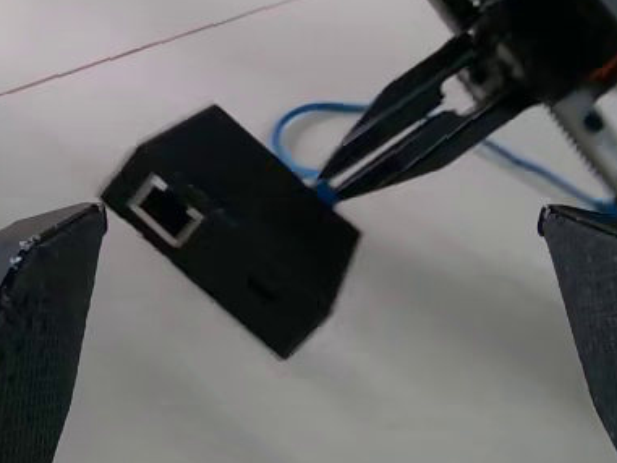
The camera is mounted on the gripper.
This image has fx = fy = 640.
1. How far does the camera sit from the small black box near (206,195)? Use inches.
It's 6.3 in away.
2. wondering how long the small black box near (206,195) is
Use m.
I'd put the small black box near (206,195) at 0.064 m.
